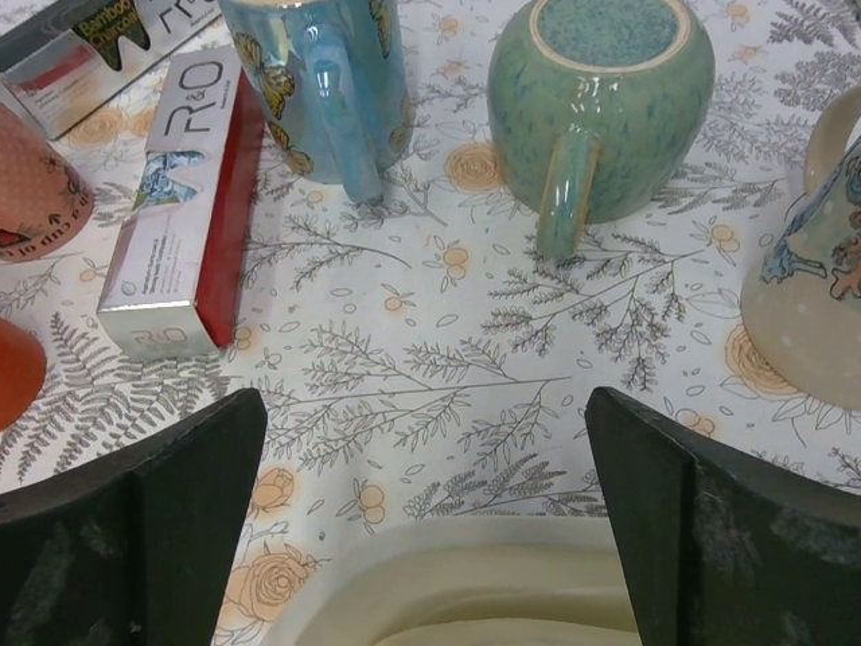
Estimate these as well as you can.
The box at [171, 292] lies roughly 163 millimetres from the fingertips.
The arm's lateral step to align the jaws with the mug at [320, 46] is 46 millimetres left.
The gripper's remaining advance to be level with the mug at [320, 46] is 176 millimetres.
